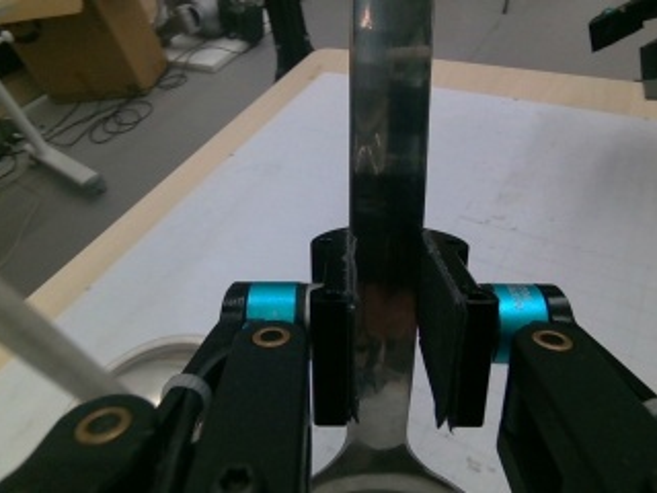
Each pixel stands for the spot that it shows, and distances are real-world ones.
> What distance separates pixel (x=103, y=140) from pixel (x=389, y=150)?
80.9 inches
> Please identify which of pixel (x=321, y=140) and pixel (x=389, y=150) is nearest the camera.
Pixel (x=389, y=150)
> depth check: the flat polished handle seen at (x=391, y=155) vs pixel (x=446, y=231), which is farther
Pixel (x=446, y=231)
> Quick check: how far is pixel (x=220, y=103) from the flat polished handle seen at (x=391, y=155)?
77.3 inches
> Which is nearer in depth, pixel (x=220, y=103) or pixel (x=7, y=391)?
Pixel (x=7, y=391)
> depth from camera for pixel (x=126, y=337)
14.0 inches
> How far apart are pixel (x=321, y=140) and pixel (x=7, y=391) in real space, point to point?
14.1 inches
> Distance from pixel (x=126, y=337) to pixel (x=446, y=231)?
10.7 inches
